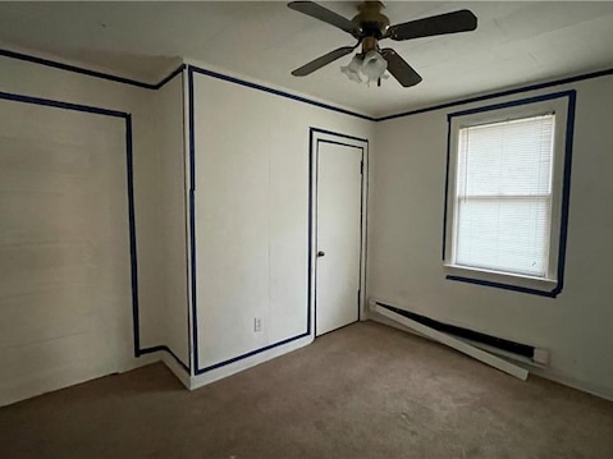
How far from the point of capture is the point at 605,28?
1.69m

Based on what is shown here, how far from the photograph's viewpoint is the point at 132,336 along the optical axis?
295 cm

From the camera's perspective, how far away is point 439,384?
2.52 meters

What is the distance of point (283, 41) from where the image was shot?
6.92ft

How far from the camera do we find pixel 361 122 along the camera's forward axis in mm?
3619

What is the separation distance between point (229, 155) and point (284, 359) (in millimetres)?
1779

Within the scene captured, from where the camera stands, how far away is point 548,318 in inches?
98.2

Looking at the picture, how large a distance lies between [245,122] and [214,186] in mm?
571

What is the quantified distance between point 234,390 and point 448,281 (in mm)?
2073

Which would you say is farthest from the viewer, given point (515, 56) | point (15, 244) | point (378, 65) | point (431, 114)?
point (431, 114)

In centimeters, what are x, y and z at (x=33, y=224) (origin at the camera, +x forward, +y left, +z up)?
(254, 180, 3)

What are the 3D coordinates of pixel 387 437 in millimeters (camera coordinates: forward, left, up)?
(1981, -483, -1230)

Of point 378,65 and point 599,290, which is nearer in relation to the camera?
point 378,65

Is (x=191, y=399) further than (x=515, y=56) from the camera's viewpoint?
Yes

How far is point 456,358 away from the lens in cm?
289

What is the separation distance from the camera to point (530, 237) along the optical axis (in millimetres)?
2602

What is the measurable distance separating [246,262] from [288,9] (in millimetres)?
1819

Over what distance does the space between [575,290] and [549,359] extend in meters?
0.59

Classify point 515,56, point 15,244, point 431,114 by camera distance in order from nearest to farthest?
point 515,56, point 15,244, point 431,114

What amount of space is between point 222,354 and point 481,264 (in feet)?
7.66

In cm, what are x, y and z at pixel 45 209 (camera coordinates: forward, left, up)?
(257, 175, 14)

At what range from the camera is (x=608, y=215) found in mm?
2163
